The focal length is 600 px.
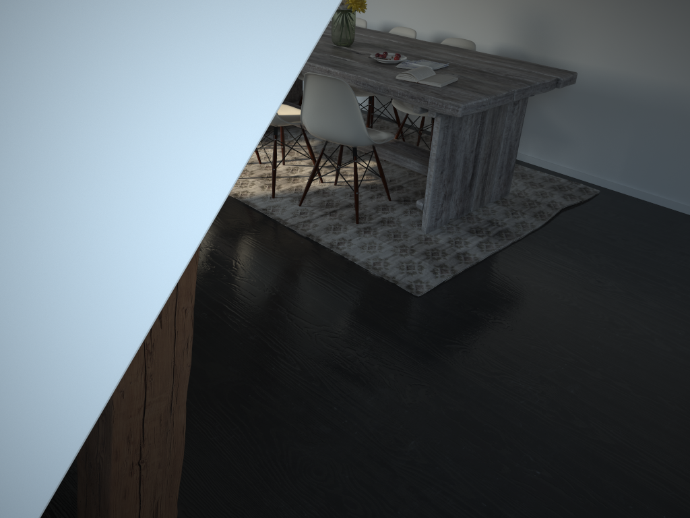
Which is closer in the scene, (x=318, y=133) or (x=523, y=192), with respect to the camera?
(x=318, y=133)

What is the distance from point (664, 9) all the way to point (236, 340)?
3022 millimetres

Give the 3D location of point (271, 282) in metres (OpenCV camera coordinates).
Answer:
(-0.34, 0.11, 2.75)

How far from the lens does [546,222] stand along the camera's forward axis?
11.3 ft

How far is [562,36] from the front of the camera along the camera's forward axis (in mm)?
3854

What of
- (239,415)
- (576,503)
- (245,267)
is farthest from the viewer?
(245,267)

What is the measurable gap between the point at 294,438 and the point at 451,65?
7.50 ft

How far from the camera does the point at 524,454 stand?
1.92m

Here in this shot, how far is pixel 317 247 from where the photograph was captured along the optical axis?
3055 millimetres

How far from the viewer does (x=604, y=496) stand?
180cm

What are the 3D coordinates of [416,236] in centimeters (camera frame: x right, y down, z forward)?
(38, -12, 320)

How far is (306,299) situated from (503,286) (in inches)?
36.9

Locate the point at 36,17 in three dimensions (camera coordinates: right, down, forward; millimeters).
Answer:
(-109, -85, 211)

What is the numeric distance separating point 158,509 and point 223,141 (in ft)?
3.62

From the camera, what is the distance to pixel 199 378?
217 centimetres

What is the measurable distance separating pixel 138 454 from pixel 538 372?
164cm

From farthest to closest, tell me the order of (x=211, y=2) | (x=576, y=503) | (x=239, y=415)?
1. (x=239, y=415)
2. (x=576, y=503)
3. (x=211, y=2)

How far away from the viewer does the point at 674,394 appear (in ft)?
7.26

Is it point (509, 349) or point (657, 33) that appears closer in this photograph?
point (509, 349)

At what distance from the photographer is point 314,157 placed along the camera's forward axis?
369 centimetres

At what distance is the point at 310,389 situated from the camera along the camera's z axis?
2.14 meters

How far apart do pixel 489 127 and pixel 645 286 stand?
1.15 metres

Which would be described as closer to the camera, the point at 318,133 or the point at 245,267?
the point at 245,267
